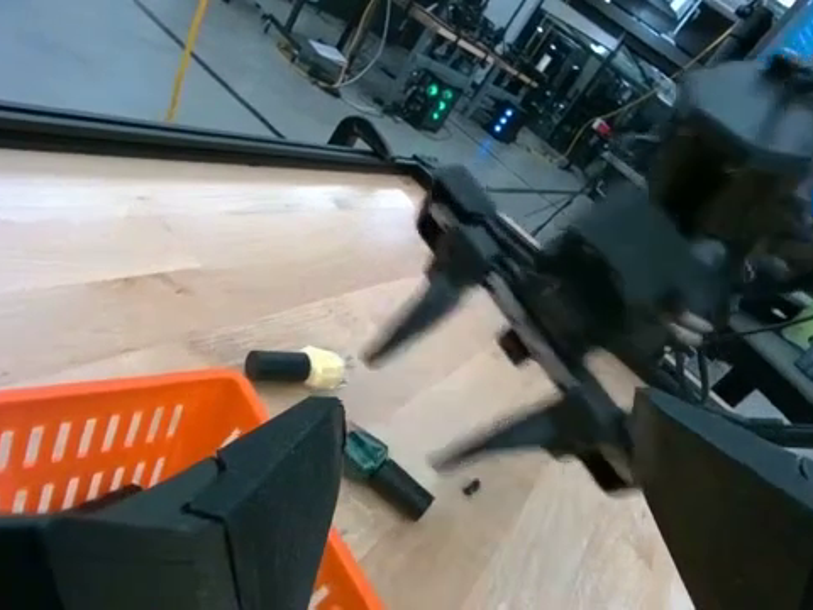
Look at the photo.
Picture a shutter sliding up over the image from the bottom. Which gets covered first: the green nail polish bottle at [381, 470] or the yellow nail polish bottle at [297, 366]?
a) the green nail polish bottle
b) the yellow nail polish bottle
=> a)
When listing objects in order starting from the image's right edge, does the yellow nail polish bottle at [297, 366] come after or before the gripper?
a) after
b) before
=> a)
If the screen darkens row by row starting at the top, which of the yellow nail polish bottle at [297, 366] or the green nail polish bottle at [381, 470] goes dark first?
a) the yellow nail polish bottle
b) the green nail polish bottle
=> a)
